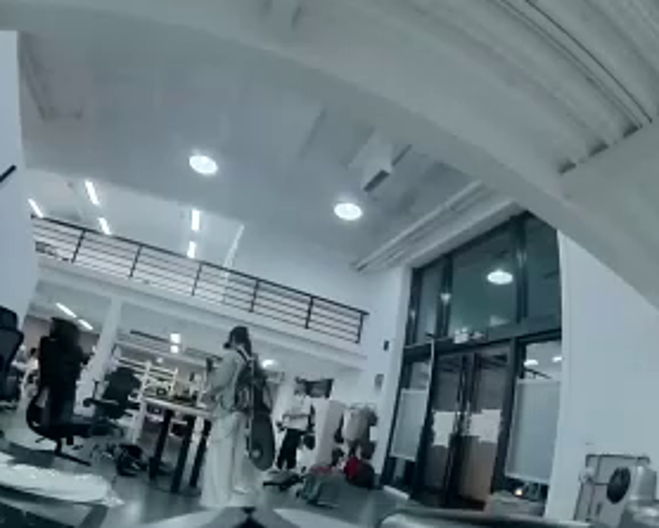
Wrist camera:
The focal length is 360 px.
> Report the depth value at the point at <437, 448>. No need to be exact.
I'd estimate 498 centimeters.
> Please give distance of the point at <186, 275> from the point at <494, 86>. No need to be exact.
It's about 600 centimeters.
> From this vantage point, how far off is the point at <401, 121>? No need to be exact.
Looks like 177 centimeters.
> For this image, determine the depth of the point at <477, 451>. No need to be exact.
Roughly 442 centimeters from the viewpoint.
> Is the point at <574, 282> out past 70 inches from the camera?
yes
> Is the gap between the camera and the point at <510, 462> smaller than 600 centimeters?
yes
